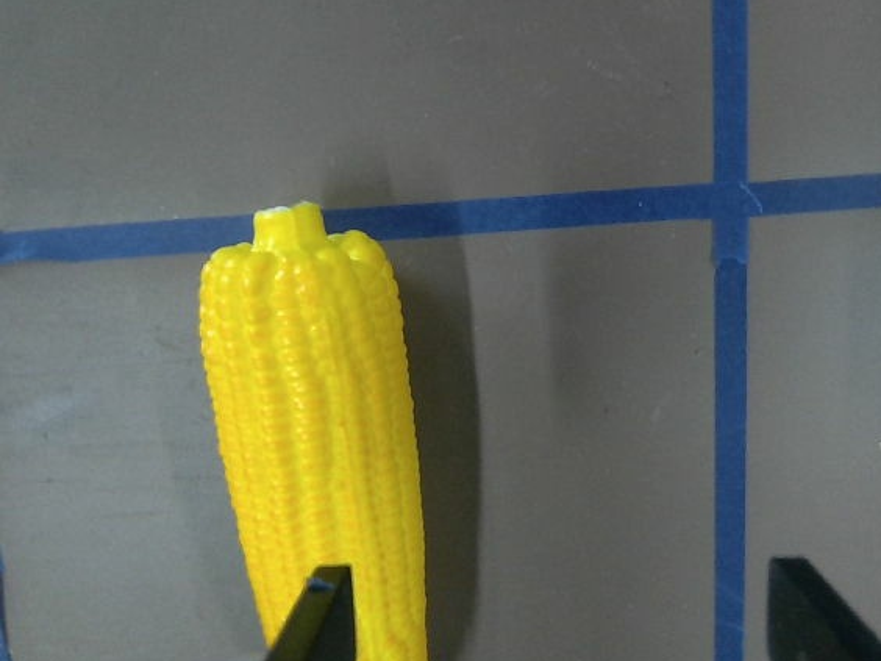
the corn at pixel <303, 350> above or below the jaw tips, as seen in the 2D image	above
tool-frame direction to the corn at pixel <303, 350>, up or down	up
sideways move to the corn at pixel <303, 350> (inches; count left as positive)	2.3
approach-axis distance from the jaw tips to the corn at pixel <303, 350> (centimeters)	1.3
